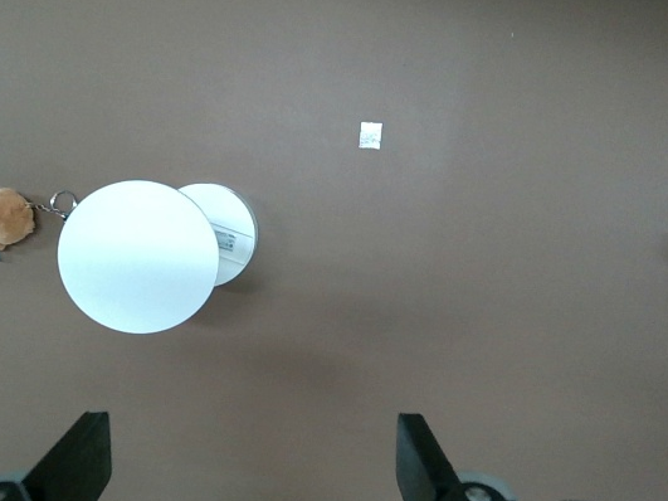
Prompt: How far would the fingers have to move in a straight line to touch the white round stand at (229, 215)? I need it in centimetres. Use a full sentence.
Response: The gap between the jaw tips and the white round stand at (229, 215) is about 39.2 centimeters.

